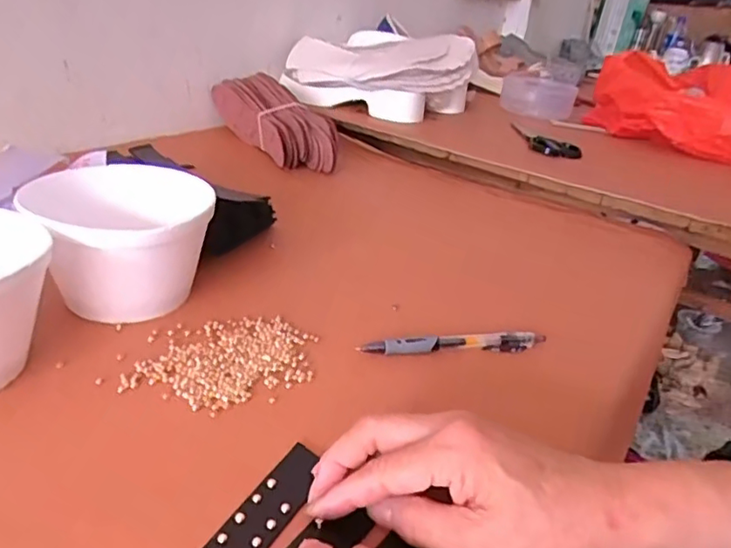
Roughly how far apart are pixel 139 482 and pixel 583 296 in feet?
1.872

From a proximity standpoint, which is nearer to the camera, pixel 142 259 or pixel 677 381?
pixel 142 259

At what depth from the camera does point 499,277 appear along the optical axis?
750 millimetres

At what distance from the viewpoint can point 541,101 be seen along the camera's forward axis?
96.7 cm

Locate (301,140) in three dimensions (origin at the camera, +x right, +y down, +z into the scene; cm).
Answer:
(-7.9, -16.4, 72.3)

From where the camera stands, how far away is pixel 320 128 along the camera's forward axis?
71.5 centimetres

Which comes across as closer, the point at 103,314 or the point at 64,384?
the point at 64,384

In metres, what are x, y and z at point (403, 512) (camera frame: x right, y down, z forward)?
(0.017, 0.108, 0.266)

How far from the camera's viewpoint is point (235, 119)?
834 millimetres

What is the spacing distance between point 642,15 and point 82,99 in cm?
134.8

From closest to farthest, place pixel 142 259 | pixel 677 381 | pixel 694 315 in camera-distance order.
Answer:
pixel 142 259
pixel 677 381
pixel 694 315

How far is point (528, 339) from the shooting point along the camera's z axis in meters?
0.436

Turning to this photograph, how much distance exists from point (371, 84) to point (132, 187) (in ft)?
1.529

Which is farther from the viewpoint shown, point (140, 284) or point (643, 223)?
point (643, 223)

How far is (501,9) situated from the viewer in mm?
1139

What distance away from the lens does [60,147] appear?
2.332 feet

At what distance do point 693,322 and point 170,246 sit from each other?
5.525ft

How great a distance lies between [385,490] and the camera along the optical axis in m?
0.265

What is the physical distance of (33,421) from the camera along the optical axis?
1.048 ft

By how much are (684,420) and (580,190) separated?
3.565 ft

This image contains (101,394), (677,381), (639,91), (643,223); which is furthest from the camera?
(677,381)

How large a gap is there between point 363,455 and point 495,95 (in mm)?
855

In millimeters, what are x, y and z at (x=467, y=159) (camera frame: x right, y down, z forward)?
(130, -147, 751)
